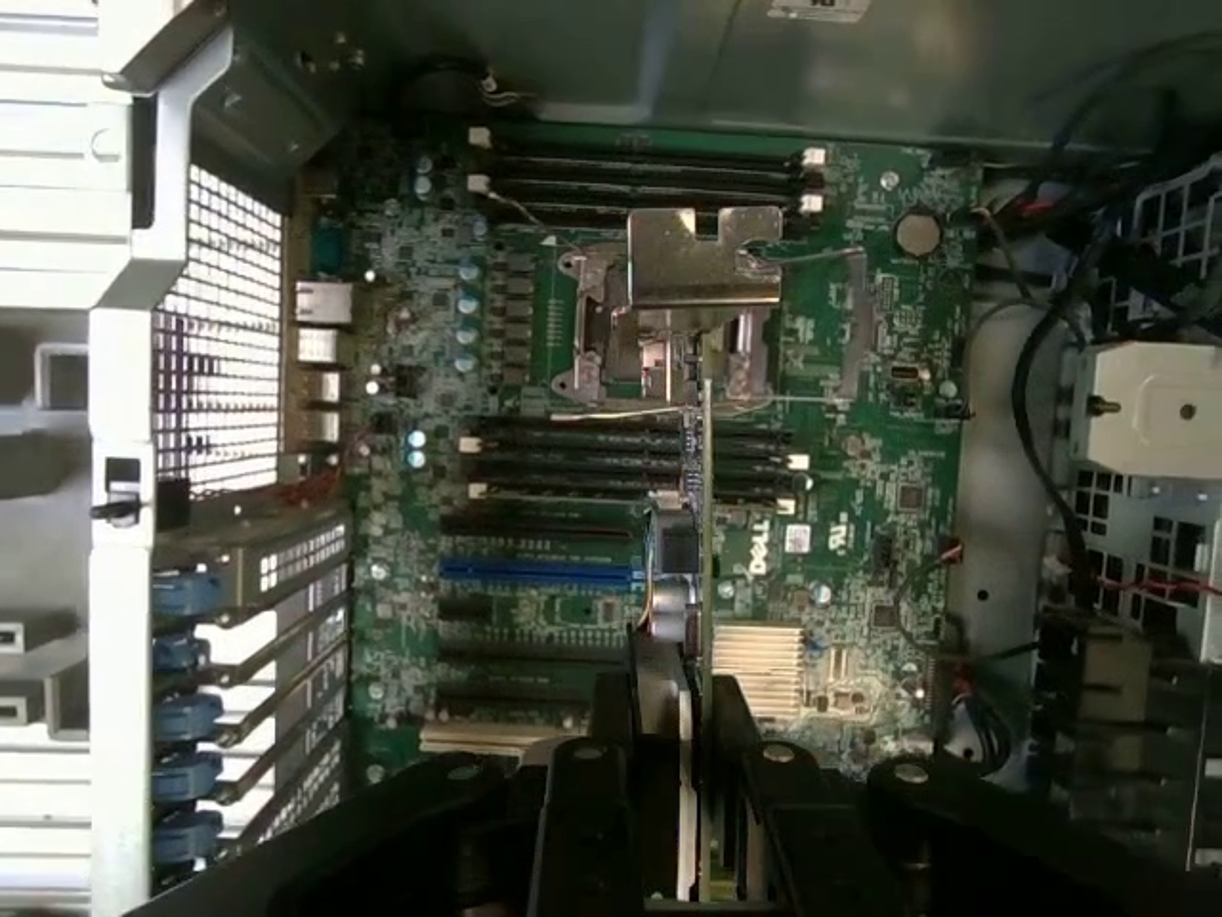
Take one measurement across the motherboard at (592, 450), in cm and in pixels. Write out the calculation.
True span ~ 28.6 cm
Endpoints: (346, 450), (957, 450)
Span in the image = 957 - 346 = 611 px
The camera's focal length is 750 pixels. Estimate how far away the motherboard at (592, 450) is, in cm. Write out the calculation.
Distance = focal length * true span / span in the image = 750 * 28.6 / 611 = 35.1 cm
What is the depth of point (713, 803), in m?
0.123
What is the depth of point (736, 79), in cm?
29.3
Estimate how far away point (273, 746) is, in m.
0.282
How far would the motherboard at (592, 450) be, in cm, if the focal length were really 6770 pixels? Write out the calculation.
Distance = focal length * true span / span in the image = 6770 * 28.6 / 611 = 316.9 cm
